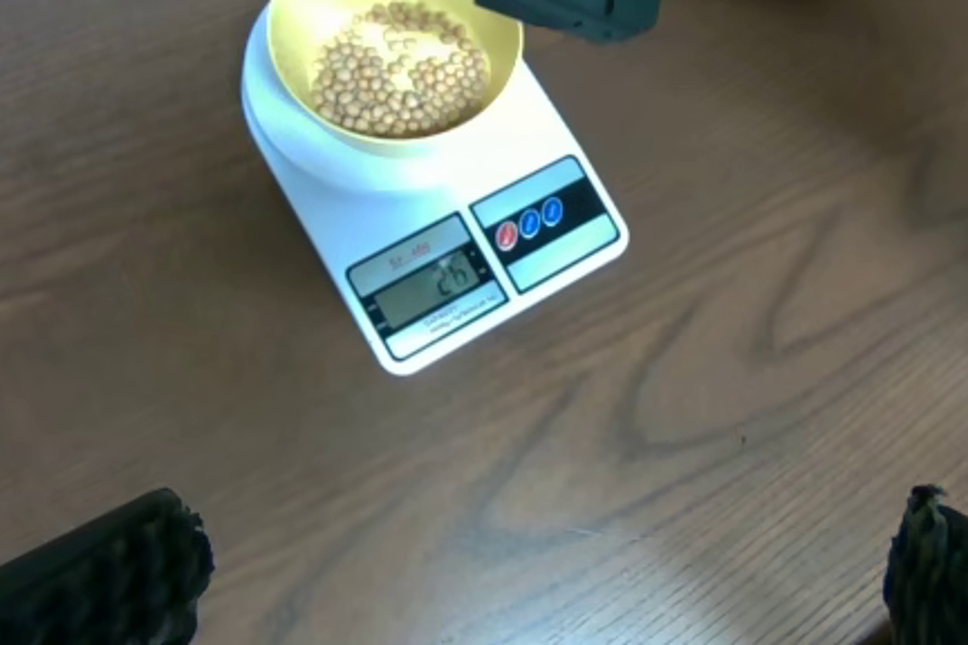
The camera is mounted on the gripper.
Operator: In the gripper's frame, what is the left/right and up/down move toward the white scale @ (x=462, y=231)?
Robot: left by 4.9 cm / down by 7.1 cm
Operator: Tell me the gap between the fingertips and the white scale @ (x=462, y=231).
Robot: approx. 29.9 cm
